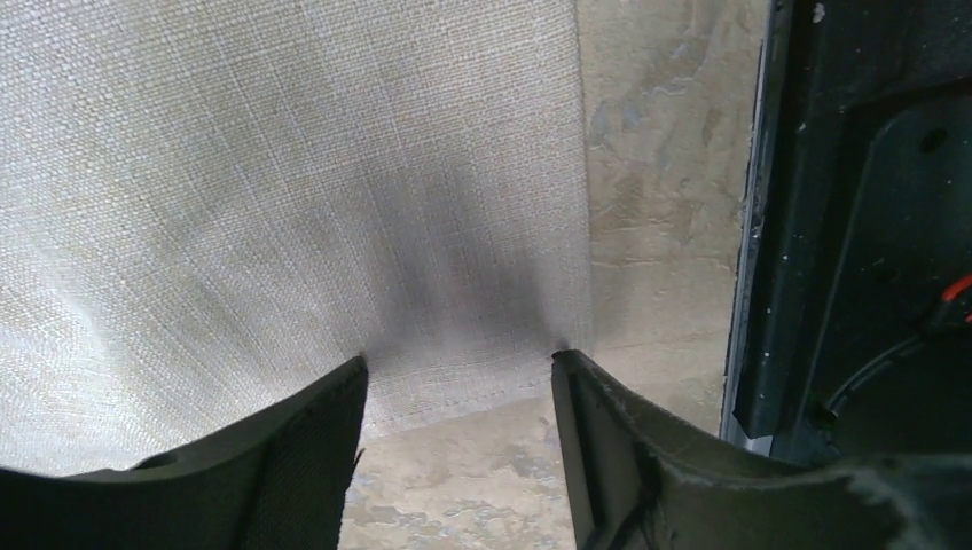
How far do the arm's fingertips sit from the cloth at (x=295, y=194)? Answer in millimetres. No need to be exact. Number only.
68
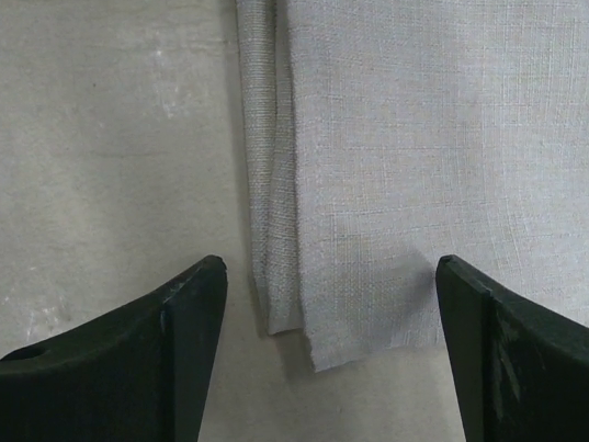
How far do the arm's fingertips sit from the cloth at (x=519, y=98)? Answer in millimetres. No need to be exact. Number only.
101
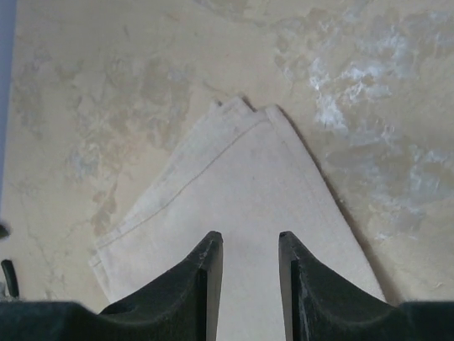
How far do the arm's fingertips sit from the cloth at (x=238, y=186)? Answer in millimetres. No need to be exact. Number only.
147
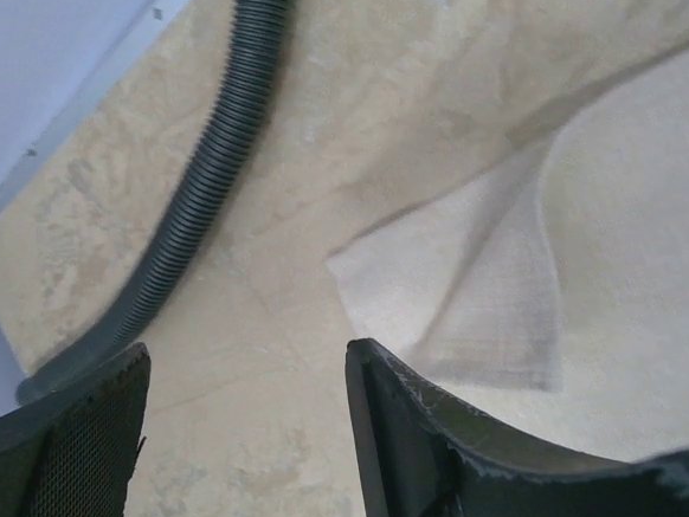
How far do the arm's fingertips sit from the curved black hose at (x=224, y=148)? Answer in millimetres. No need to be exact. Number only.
121
